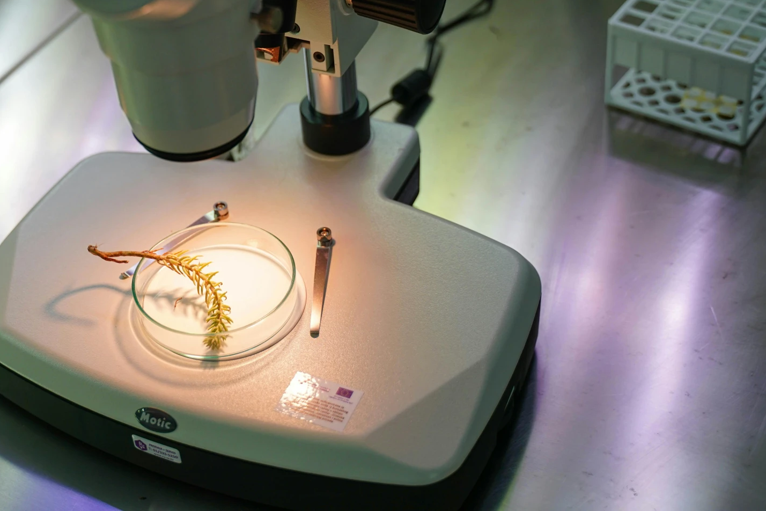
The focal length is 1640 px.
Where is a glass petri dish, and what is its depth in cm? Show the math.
Position in the image: (242, 288)
Edge pixels: (136, 309), (296, 274)
Apparent size = sqrt((296 - 136)^2 + (309 - 274)^2) = 164 px
Real size: about 8.4 cm
Depth = focal length * real size / apparent size = 1640 * 8.4 / 164 = 84.0 cm
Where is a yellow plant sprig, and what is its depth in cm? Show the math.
Position in the image: (198, 282)
Edge pixels: (89, 245), (230, 318)
Apparent size = sqrt((230 - 89)^2 + (318 - 245)^2) = 159 px
Real size: about 8.1 cm
Depth = focal length * real size / apparent size = 1640 * 8.1 / 159 = 83.5 cm
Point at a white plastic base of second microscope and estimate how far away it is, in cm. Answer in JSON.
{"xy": [370, 338], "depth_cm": 81.9}
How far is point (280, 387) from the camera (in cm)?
80.3
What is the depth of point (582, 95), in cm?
108.2
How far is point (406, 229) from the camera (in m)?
0.878
